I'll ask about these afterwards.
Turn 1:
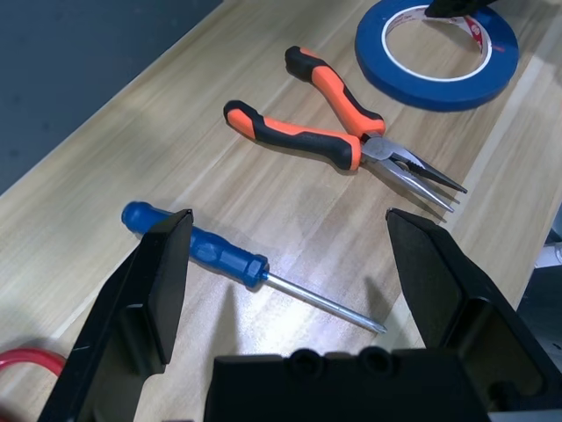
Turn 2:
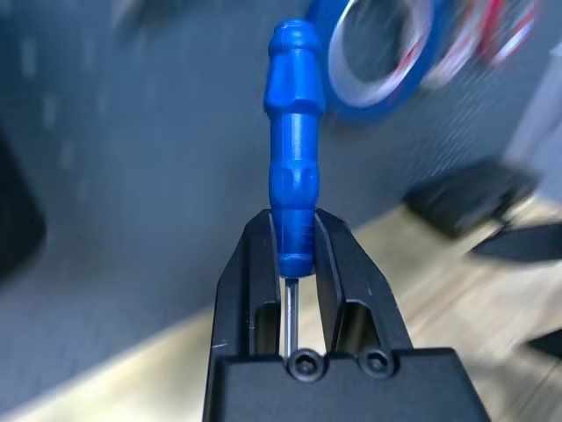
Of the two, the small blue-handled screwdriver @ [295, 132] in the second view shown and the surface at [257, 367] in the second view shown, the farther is the small blue-handled screwdriver @ [295, 132] in the second view shown.
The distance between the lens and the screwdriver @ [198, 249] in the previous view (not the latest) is 19.8 cm.
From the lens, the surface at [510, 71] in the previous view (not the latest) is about 26.2 cm away.
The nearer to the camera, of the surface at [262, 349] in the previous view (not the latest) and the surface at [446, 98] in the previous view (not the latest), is the surface at [262, 349] in the previous view (not the latest).
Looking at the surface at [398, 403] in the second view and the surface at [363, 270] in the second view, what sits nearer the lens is the surface at [398, 403] in the second view.
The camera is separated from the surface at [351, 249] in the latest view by 10.0 cm.
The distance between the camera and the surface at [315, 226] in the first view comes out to 22.1 cm.
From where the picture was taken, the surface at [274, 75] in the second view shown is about 11.7 cm away.
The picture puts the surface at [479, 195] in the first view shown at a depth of 22.9 cm.
